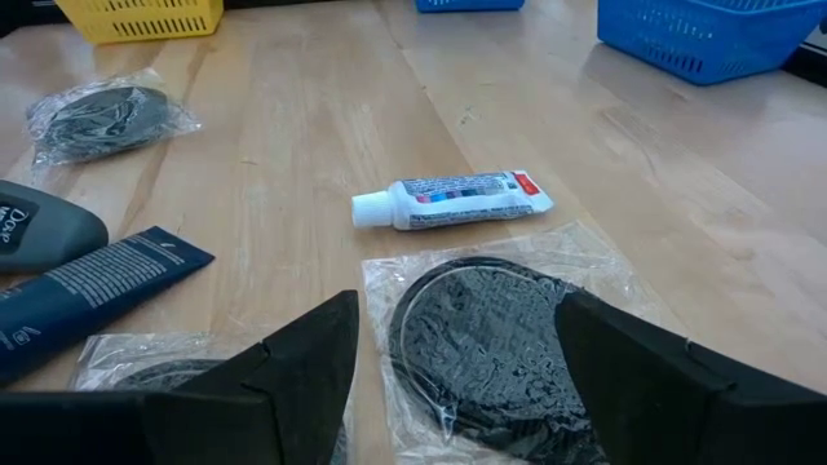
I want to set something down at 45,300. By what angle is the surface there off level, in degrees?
17
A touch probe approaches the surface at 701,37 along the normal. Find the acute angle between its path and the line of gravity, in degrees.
81
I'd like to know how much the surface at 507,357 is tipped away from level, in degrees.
7
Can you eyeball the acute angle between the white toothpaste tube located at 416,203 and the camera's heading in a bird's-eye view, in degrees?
74
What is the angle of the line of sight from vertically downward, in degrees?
48
